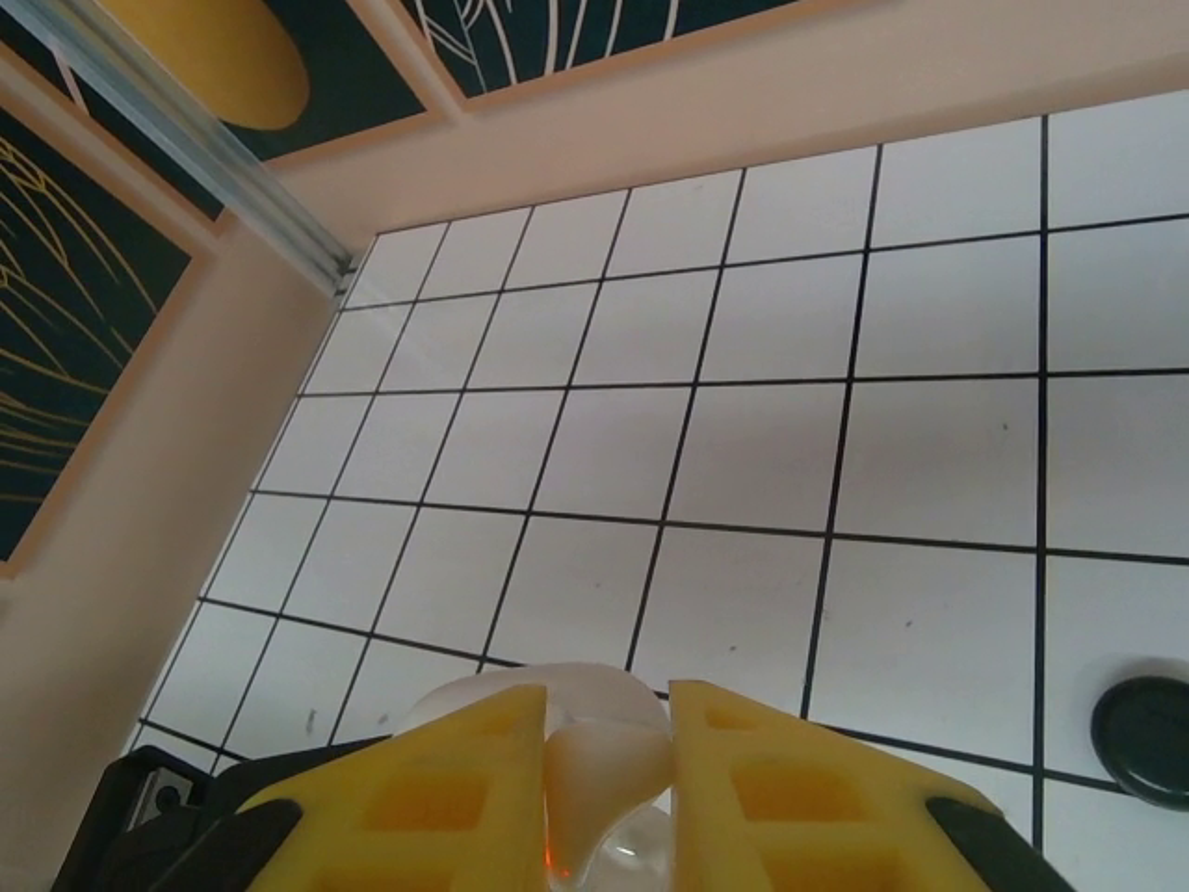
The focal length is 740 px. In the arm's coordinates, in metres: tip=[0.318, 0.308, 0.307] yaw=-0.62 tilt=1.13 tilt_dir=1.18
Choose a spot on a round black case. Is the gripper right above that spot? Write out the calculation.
Round black case: pixel (1147, 738)
Where the gripper would land: (610, 724)
Gap right in the image: about 0.099 m
Gap up in the image: about 0.044 m
Image right, in the arm's axes = (cos(yaw), sin(yaw)) = (cos(-0.62), sin(-0.62)) = (0.814, -0.581)
Image up, in the arm's axes = (-sin(yaw), cos(yaw)) = (0.581, 0.814)
Move = gap right * image right + gap up * image up = 0.099 * (0.814, -0.581) + 0.044 * (0.581, 0.814) = (0.106, -0.022) m
New position = tip + move = (0.318, 0.308) + (0.106, -0.022) = (0.424, 0.286) m
Length of the move = sqrt(0.106^2 + (-0.022)^2) = 0.108 m
Lined up (within 0.02 m)? 0.108 >= 0.02, so no
